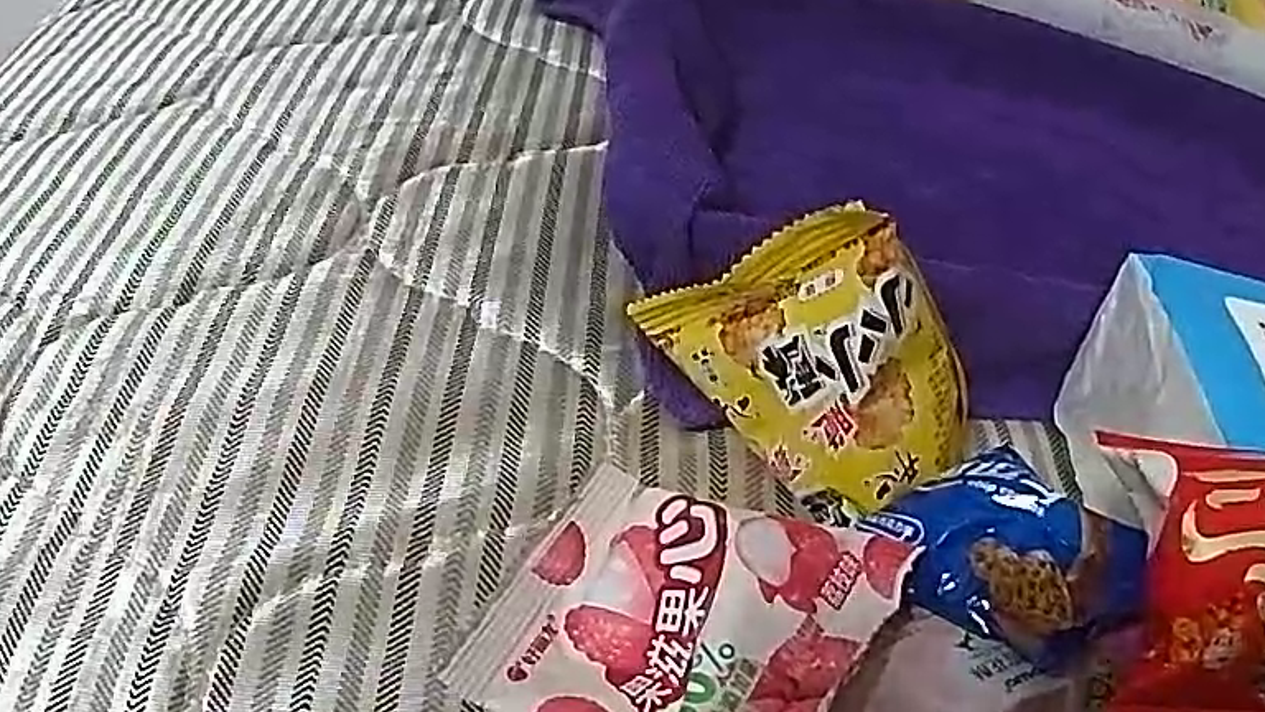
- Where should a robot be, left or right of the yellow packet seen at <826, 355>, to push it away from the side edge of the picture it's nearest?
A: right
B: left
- A: right
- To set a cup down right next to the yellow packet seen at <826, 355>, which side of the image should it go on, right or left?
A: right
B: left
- A: right
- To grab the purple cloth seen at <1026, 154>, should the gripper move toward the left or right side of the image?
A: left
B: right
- B: right
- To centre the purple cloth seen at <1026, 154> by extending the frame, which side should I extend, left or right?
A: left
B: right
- B: right
